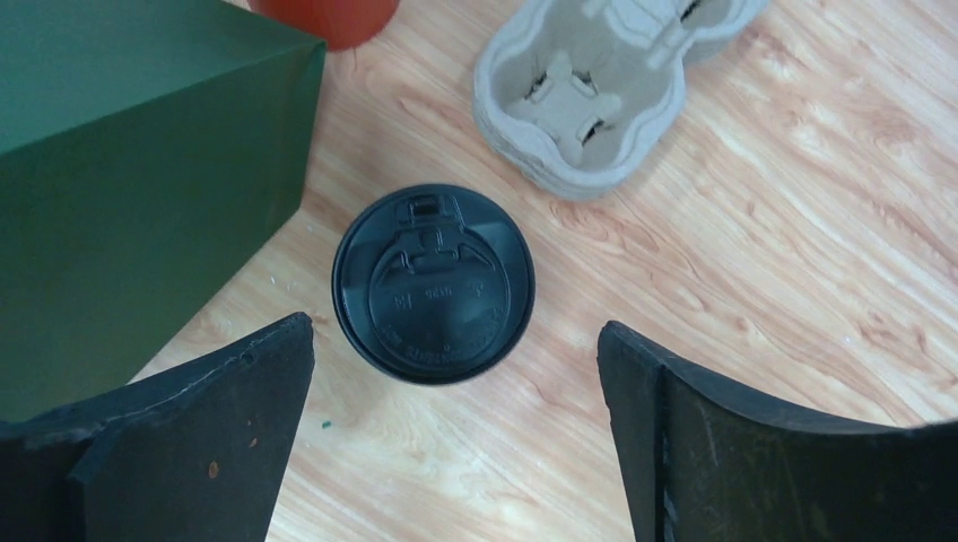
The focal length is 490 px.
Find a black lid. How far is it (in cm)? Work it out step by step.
Pixel: (434, 277)
Opposite edges: (332, 283), (533, 283)
Apparent size = 533 - 332 = 201 px
Physical size: about 8.5 cm
Distance from the camera = focal length * physical size / apparent size = 490 * 8.5 / 201 = 20.7 cm
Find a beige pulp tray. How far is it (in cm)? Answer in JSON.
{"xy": [580, 68], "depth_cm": 29.8}
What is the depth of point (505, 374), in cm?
32.4
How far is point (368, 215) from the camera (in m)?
0.199
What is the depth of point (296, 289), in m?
0.313
